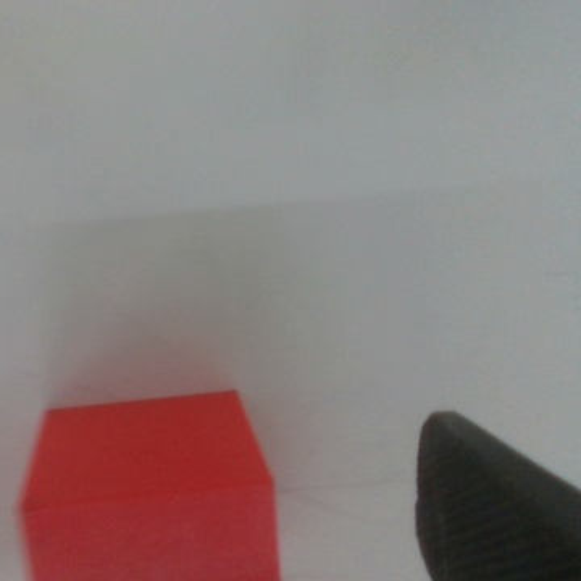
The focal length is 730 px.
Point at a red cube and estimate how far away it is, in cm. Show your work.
Position in the image: (146, 507)
Edge pixels: (22, 499), (272, 484)
Apparent span = sqrt((272 - 22)^2 + (499 - 484)^2) = 250 px
Actual span: about 5.0 cm
Distance from the camera = focal length * actual span / apparent span = 730 * 5.0 / 250 = 14.6 cm
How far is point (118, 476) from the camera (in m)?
0.15
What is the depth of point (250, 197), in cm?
18.2
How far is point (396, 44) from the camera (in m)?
0.18
